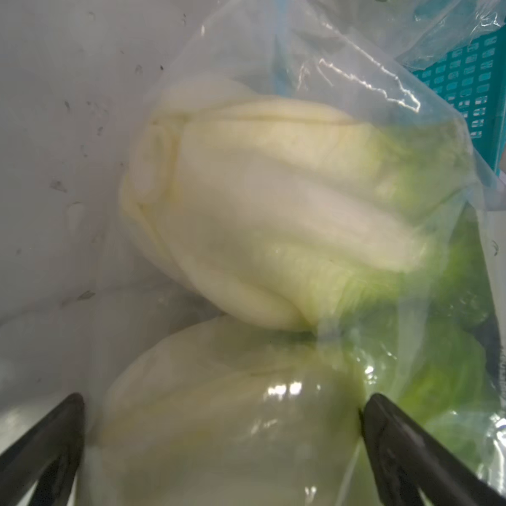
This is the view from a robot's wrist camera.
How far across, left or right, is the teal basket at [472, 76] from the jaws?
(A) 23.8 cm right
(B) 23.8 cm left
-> A
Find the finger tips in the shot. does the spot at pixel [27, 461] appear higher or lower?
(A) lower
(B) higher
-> A
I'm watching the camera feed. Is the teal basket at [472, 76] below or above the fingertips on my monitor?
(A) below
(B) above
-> B
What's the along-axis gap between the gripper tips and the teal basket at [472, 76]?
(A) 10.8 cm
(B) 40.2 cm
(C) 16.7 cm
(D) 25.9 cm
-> D
